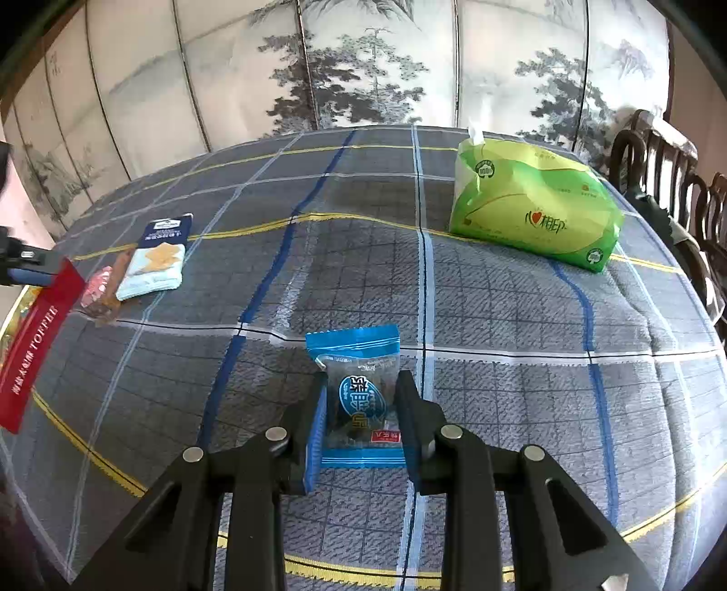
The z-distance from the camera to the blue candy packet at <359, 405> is 0.107 m.
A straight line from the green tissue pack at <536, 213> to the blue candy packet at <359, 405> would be 0.162 m long.
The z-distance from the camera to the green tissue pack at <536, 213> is 0.152 m.
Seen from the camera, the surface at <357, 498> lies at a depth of 0.097 m.
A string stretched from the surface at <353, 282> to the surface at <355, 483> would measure 0.109 m.
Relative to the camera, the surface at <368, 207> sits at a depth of 0.234 m.
